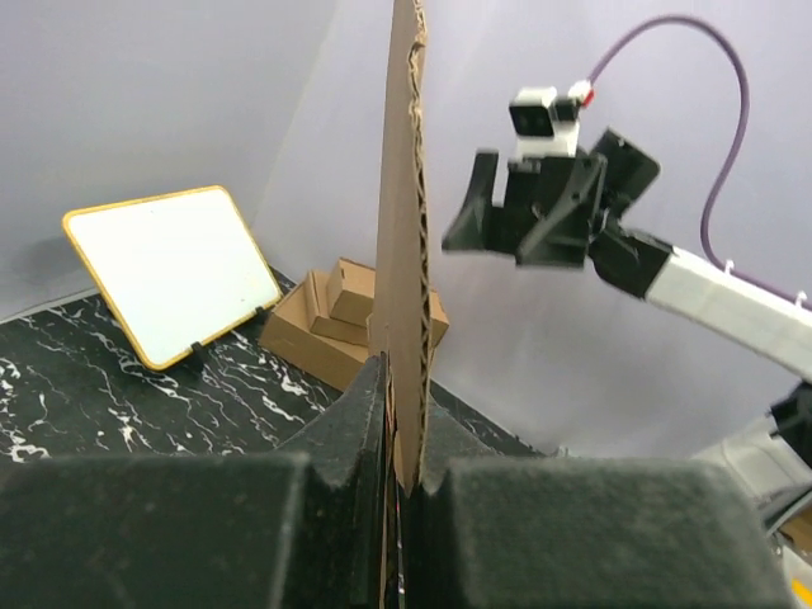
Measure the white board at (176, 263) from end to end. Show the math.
Actual size ~ 21.0 cm
Edges: (139, 199), (219, 335)
Apparent size = sqrt((219 - 139)**2 + (335 - 199)**2) = 158 px
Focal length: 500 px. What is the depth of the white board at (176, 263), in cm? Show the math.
Depth = focal length * actual size / apparent size = 500 * 21.0 / 158 = 66.5 cm
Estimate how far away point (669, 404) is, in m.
0.818
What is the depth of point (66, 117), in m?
0.554
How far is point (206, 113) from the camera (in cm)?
73.8
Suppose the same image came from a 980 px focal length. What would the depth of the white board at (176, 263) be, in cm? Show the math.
Depth = focal length * actual size / apparent size = 980 * 21.0 / 158 = 130.3 cm
